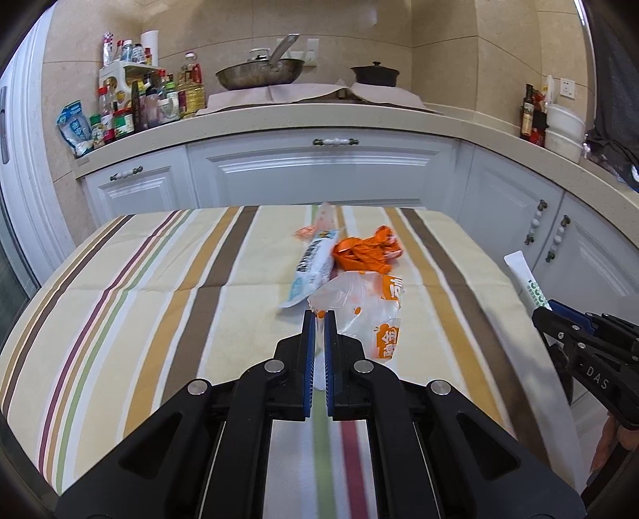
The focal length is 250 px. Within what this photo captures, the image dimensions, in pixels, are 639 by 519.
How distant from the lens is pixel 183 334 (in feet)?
0.68

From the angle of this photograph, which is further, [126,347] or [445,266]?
[445,266]

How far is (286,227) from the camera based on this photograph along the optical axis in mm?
371

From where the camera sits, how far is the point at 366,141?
0.60m

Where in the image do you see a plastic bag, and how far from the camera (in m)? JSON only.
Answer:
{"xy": [360, 302], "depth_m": 0.131}

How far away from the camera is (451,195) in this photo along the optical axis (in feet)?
2.40

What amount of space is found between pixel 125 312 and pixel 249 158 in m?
0.49

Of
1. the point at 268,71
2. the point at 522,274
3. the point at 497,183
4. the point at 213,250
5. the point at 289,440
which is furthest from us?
the point at 268,71

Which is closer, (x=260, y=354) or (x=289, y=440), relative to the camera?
(x=289, y=440)

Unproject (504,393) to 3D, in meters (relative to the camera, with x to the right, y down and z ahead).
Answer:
(0.160, 0.118, 0.145)

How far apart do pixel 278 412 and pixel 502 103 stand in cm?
109.6

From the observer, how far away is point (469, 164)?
626 millimetres

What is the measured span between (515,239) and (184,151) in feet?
2.90

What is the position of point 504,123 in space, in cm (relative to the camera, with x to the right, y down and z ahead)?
(70.3, -51.7, 64.0)

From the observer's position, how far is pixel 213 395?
63 mm

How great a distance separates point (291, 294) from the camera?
0.788ft

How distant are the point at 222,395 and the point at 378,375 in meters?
0.05

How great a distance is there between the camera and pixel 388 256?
275 millimetres
